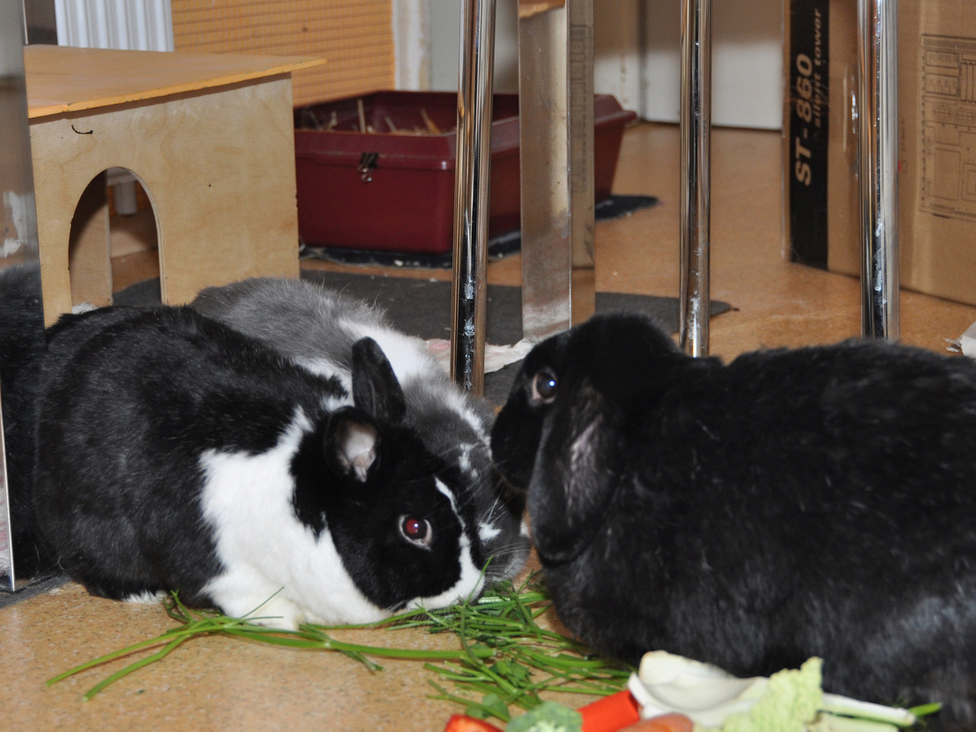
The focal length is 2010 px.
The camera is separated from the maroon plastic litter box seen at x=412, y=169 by 6.1 feet.
